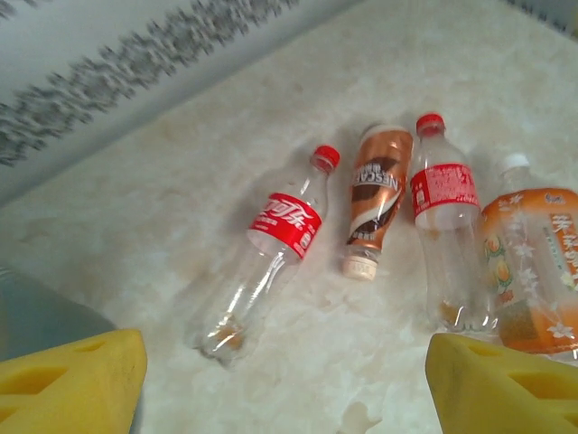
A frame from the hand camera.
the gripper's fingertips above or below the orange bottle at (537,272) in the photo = below
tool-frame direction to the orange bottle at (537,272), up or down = down
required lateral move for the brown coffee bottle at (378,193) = right
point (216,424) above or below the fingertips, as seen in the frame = below
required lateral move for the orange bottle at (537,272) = right
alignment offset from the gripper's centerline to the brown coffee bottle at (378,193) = 9.1 cm right, 5.8 cm down
